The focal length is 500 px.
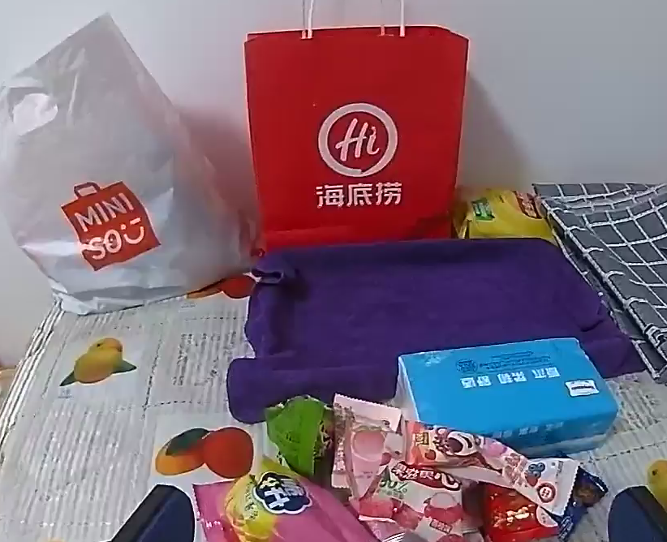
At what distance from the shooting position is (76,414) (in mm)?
412

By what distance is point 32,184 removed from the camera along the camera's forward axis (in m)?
0.447

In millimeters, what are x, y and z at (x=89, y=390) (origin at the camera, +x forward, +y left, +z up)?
(436, 241, -106)

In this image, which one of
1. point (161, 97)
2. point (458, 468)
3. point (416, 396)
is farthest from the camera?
point (161, 97)

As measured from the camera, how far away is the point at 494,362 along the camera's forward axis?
1.176 ft

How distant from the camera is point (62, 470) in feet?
1.170

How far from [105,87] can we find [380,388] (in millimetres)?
365

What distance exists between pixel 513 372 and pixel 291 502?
18.9 cm

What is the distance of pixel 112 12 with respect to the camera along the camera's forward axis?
1.711 feet

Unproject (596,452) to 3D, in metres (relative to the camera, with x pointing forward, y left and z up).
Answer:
(0.344, -0.212, -0.143)

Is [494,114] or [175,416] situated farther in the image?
[494,114]

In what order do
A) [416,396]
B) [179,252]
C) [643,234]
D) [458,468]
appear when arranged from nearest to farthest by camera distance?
[458,468] < [416,396] < [179,252] < [643,234]

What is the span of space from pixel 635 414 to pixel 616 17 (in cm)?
54.8

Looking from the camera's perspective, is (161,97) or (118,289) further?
(118,289)

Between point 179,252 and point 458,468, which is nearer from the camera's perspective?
point 458,468

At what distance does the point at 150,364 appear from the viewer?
1.522 feet

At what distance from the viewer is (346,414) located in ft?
1.196

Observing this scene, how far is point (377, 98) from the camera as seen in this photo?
1.648 ft

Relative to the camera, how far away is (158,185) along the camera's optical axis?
0.476 m

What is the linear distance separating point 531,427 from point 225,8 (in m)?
0.558

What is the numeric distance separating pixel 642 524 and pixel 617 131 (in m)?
0.730

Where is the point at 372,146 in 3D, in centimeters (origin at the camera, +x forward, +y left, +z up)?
(53.1, -4.0, 13.6)

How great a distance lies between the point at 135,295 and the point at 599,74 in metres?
0.679
